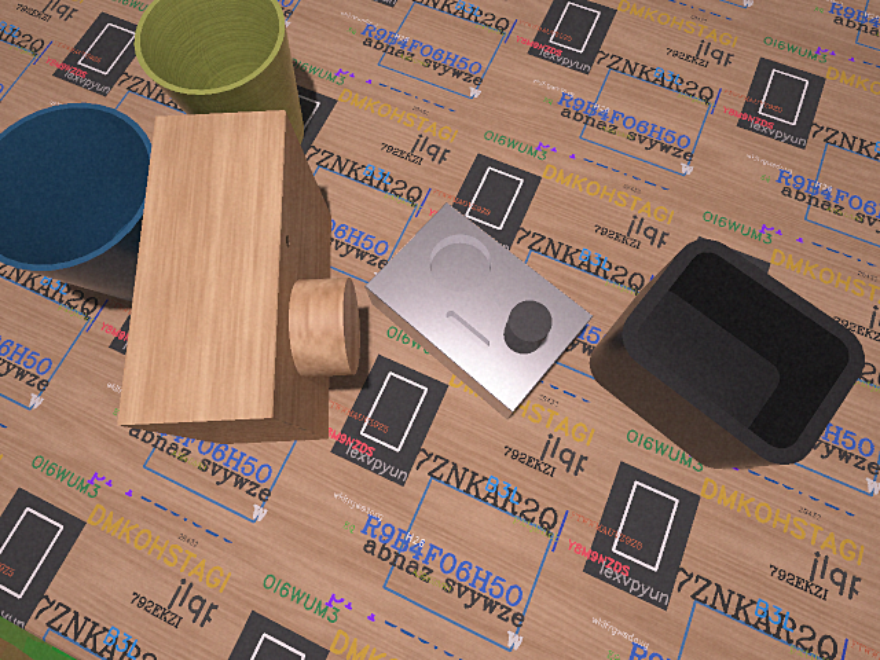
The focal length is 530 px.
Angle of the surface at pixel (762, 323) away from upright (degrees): 0 deg
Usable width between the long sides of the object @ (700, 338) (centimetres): 6.5 cm
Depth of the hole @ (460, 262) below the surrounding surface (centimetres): 1.1 cm
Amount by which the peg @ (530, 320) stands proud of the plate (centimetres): 2.6 cm
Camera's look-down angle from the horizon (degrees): 74 deg
